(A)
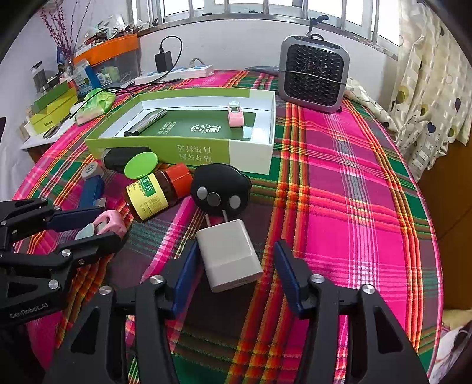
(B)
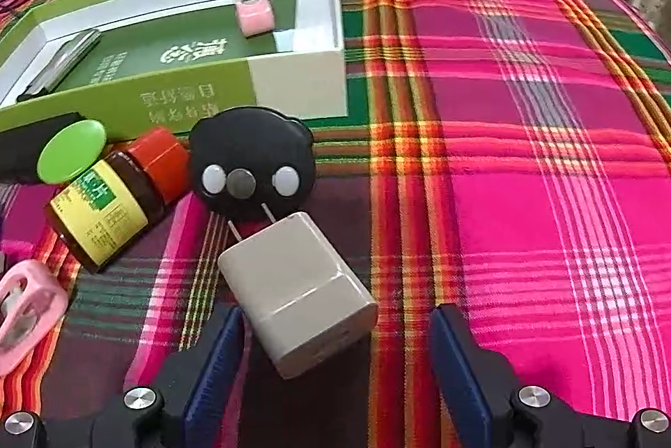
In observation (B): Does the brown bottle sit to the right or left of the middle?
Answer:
left
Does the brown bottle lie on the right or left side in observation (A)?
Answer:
left
